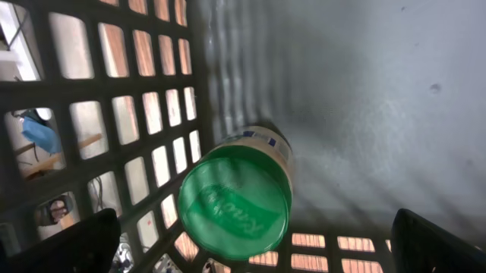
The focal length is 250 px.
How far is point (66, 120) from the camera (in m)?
0.103
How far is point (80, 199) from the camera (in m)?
0.110
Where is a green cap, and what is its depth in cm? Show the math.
Location: (235, 196)
Opposite edges: (184, 179), (287, 223)
Apparent span = √((287 - 184)² + (223 - 179)²) = 112 px
True span ≈ 6.3 cm
Distance from the camera = focal length · true span / apparent span = 250 · 6.3 / 112 = 14.1 cm
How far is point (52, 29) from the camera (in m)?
0.098
